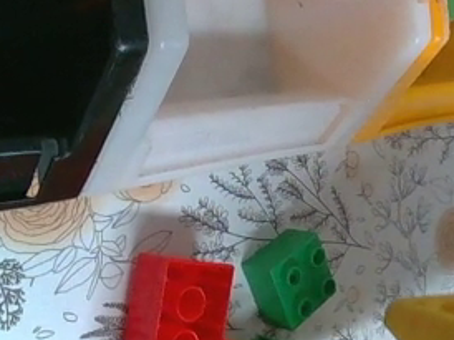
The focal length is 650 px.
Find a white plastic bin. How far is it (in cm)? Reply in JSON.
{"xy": [309, 17], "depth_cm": 26.9}
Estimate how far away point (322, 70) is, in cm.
26.8
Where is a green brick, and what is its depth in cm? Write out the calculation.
Location: (290, 277)
Edge pixels: (275, 238), (306, 319)
Span in pixels = sqrt((306 - 275)^2 + (319 - 238)^2) = 87 px
Actual span ≈ 3.8 cm
Distance from the camera = focal length * actual span / span in pixels = 650 * 3.8 / 87 = 28.4 cm
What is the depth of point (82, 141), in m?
0.17
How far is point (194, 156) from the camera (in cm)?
21.5
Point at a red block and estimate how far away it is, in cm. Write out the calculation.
Location: (179, 297)
Edge pixels: (126, 320), (223, 333)
Span in pixels = sqrt((223 - 126)^2 + (333 - 320)^2) = 98 px
Actual span ≈ 3.6 cm
Distance from the camera = focal length * actual span / span in pixels = 650 * 3.6 / 98 = 23.9 cm
